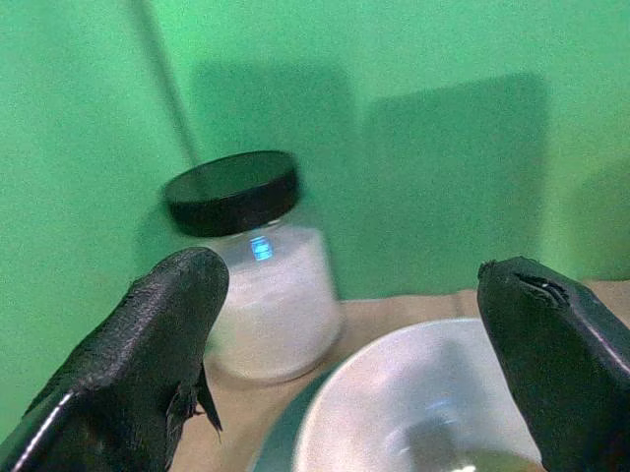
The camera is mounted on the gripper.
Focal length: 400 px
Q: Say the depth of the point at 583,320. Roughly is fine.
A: I'd say 0.07 meters.
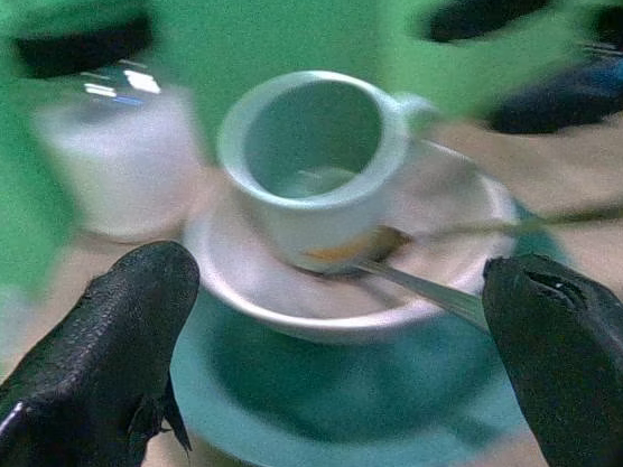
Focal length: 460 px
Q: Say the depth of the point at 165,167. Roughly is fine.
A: I'd say 0.34 meters.
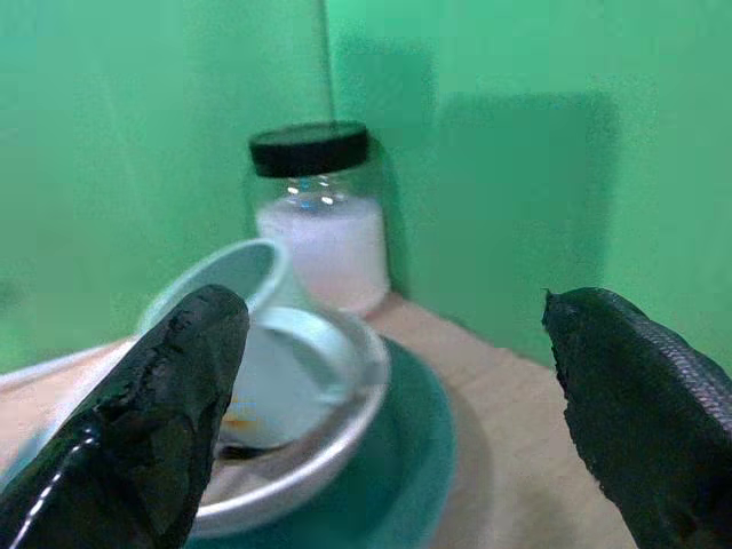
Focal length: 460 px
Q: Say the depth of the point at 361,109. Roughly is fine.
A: I'd say 0.41 meters.
